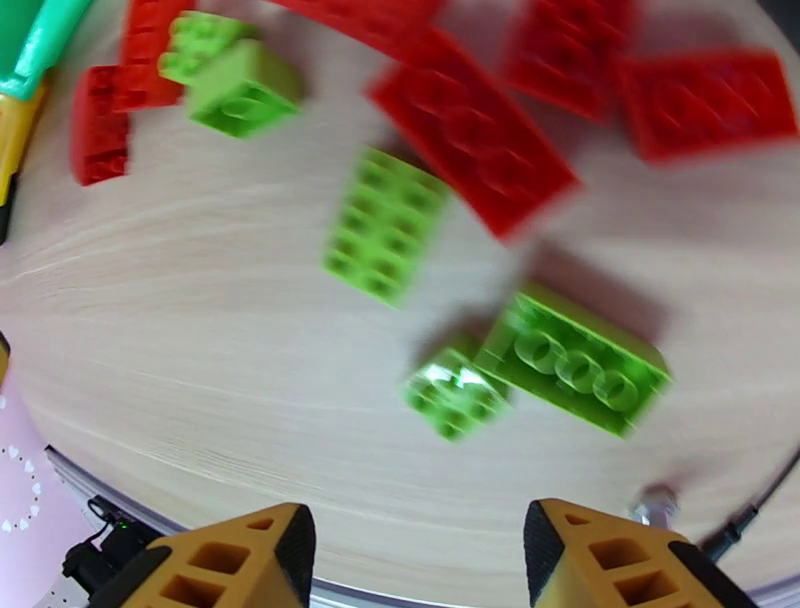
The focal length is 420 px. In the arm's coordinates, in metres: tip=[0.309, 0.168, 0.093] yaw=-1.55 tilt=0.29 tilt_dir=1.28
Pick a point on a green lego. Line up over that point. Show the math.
Green lego: pixel (248, 89)
Where the gripper would land: (470, 385)
Gap right in the image ≈ -0.077 m
Gap up in the image ≈ 0.106 m
Image right, in the arm's axes = (cos(yaw), sin(yaw)) = (cos(-1.55), sin(-1.55)) = (0.021, -1.000)
Image up, in the arm's axes = (-sin(yaw), cos(yaw)) = (1.000, 0.021)
Move = gap right · image right + gap up · image up = -0.077 · (0.021, -1.000) + 0.106 · (1.000, 0.021) = (0.104, 0.079) m
Target = tip + move = (0.309, 0.168) + (0.104, 0.079) = (0.413, 0.247) m
Distance to move = √(0.104² + 0.079²) = 0.131 m
Lined up before the move (within 0.02 m)? 0.131 ≥ 0.02, so no
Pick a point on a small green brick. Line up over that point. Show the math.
Small green brick: pixel (201, 34)
Where the gripper would land: (470, 385)
Gap right in the image ≈ -0.104 m
Gap up in the image ≈ 0.137 m
Image right, in the arm's axes = (cos(yaw), sin(yaw)) = (cos(-1.55), sin(-1.55)) = (0.021, -1.000)
Image up, in the arm's axes = (-sin(yaw), cos(yaw)) = (1.000, 0.021)
Move = gap right · image right + gap up · image up = -0.104 · (0.021, -1.000) + 0.137 · (1.000, 0.021) = (0.135, 0.107) m
Target = tip + move = (0.309, 0.168) + (0.135, 0.107) = (0.444, 0.275) m
Distance to move = √(0.135² + 0.107²) = 0.172 m
Lined up before the move (within 0.02 m)? 0.172 ≥ 0.02, so no
